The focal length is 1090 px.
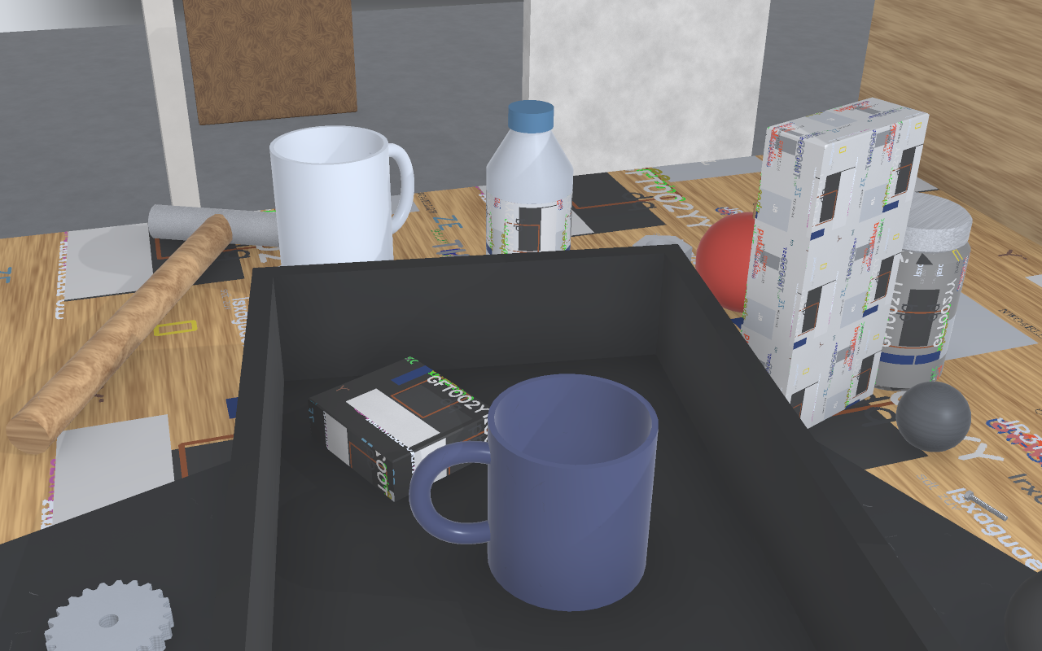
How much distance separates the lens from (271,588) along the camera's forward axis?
491mm

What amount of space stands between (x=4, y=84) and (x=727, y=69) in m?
2.837

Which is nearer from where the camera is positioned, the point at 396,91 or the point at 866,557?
the point at 866,557

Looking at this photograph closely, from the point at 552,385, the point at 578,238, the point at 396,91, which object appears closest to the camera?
the point at 552,385

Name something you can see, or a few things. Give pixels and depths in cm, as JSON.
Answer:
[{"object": "bottle", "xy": [528, 185], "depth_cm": 70.7}]

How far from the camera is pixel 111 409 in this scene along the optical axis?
2.107ft

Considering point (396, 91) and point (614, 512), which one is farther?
point (396, 91)

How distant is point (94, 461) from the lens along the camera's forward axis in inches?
23.49

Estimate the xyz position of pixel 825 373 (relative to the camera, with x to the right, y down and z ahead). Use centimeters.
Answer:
(17.4, 2.8, 62.1)

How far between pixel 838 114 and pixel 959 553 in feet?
0.769

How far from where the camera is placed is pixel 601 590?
1.622 feet

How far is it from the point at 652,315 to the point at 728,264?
75 mm

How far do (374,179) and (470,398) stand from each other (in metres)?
0.204

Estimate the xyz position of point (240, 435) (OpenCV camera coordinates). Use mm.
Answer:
(-126, 50, 490)

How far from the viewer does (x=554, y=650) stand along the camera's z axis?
47.5 centimetres

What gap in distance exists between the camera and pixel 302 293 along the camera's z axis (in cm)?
64.1

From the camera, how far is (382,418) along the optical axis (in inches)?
23.04

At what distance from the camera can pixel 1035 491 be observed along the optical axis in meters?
0.586
